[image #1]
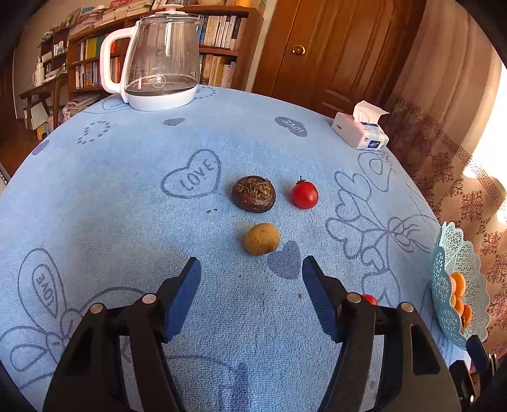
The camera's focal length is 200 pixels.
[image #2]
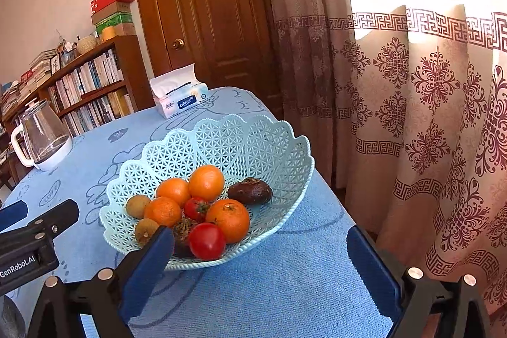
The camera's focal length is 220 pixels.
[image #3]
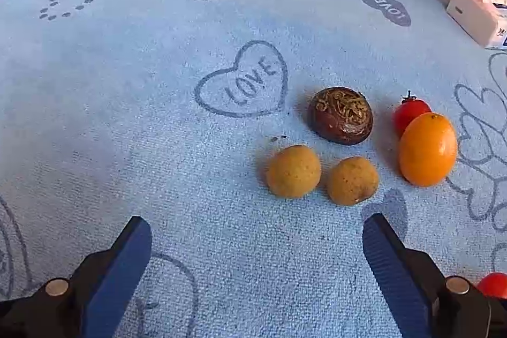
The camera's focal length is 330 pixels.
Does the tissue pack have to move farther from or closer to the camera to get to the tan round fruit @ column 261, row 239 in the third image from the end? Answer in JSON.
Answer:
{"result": "closer"}
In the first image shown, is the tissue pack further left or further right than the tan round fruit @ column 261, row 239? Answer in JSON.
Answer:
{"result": "right"}
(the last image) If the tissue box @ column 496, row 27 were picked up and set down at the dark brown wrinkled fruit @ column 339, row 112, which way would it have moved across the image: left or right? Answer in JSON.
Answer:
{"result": "left"}
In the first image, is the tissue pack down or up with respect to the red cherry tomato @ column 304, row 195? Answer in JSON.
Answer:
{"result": "up"}
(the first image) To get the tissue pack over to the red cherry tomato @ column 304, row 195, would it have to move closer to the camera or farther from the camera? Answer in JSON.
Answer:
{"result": "closer"}
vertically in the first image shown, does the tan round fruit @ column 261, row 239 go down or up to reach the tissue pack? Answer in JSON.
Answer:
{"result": "up"}
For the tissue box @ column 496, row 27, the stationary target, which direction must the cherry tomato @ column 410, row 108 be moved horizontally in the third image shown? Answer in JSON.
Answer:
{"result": "right"}
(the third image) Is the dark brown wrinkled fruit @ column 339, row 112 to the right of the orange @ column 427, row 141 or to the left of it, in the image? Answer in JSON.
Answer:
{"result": "left"}
